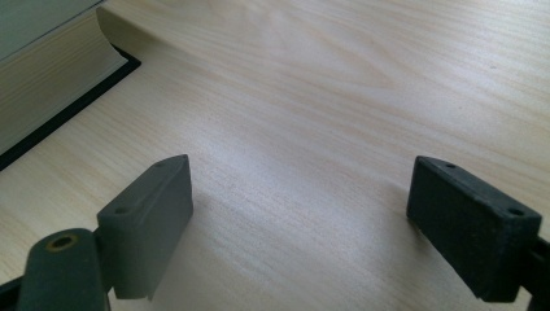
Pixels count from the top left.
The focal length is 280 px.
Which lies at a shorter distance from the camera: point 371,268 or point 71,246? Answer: point 71,246
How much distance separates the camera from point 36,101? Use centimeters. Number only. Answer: 11.4
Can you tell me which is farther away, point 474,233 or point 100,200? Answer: point 100,200
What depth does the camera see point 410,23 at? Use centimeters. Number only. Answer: 15.4
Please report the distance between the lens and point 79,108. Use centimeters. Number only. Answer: 12.6
